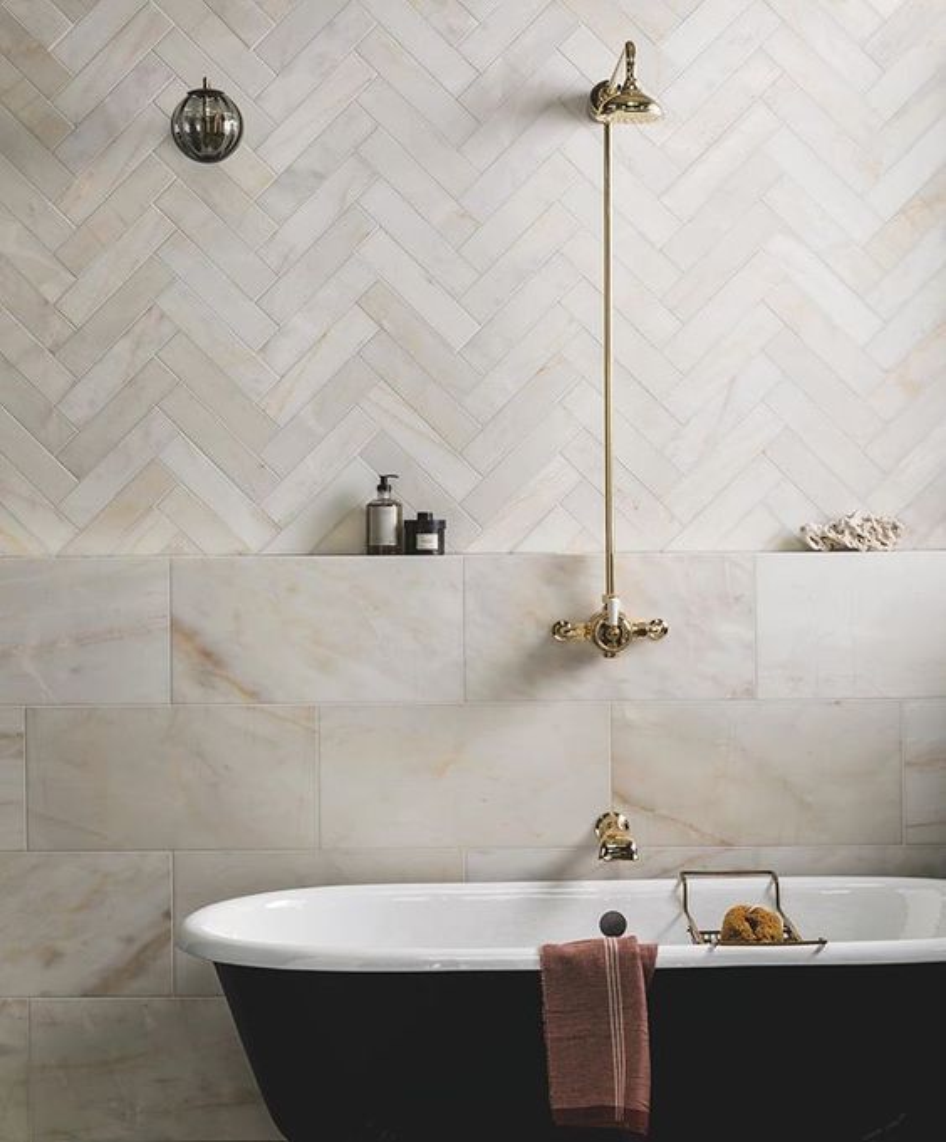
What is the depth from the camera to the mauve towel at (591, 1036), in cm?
220.1
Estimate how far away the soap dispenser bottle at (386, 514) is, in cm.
289.1
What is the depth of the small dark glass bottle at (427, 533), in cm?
287.9
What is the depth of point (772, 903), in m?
2.77
